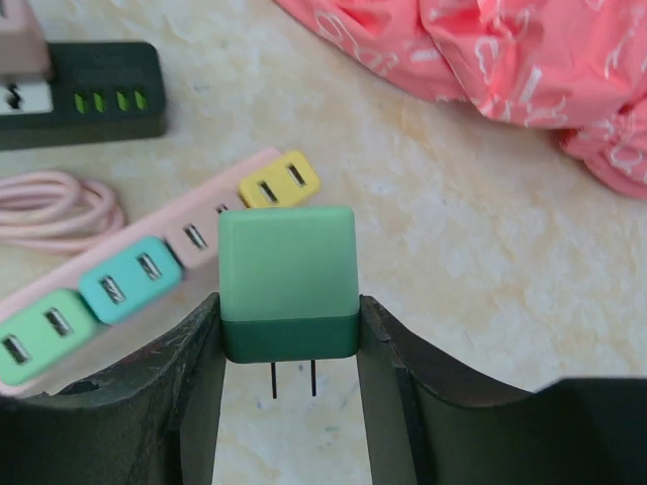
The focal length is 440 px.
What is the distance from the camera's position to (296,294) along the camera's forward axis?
0.13 meters

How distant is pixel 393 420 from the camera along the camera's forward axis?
9.0cm

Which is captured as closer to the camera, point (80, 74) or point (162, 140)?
point (80, 74)

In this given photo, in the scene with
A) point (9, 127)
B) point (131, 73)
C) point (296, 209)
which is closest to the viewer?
point (296, 209)

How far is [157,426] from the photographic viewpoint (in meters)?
0.07

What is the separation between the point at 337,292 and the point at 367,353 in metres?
0.02

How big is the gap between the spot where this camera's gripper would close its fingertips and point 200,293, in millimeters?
138

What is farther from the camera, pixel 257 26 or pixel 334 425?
pixel 257 26

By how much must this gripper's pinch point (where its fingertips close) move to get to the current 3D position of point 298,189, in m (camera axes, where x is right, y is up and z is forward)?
(-0.004, 0.049, 0.075)

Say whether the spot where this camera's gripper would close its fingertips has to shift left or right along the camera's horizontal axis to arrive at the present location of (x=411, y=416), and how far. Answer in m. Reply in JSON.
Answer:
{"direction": "right", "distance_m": 0.025}

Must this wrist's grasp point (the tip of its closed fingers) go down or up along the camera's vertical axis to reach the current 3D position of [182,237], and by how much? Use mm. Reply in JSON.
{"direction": "up", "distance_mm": 24}

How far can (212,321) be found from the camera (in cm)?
11.9

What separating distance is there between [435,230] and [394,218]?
3.4 cm

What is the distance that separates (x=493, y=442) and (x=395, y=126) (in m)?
0.31

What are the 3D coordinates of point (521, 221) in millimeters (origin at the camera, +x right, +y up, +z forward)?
(161, 17, 361)

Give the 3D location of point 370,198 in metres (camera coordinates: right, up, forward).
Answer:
(0.034, 0.032, 0.319)

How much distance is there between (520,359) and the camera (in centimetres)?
33.7

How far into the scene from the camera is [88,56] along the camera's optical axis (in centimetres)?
24.1

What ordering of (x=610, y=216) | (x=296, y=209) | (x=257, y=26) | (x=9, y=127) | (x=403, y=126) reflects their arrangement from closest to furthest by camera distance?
1. (x=296, y=209)
2. (x=9, y=127)
3. (x=257, y=26)
4. (x=403, y=126)
5. (x=610, y=216)

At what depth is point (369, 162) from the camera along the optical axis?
324 millimetres

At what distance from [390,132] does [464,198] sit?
0.255ft

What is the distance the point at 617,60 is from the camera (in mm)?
275

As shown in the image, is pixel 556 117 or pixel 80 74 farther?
pixel 556 117

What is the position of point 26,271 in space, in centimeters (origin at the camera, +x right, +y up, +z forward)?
(-16.7, -1.6, 23.9)

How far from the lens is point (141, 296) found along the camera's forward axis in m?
0.19

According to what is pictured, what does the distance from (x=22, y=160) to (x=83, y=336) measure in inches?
5.32

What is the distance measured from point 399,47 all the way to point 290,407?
24.8 centimetres
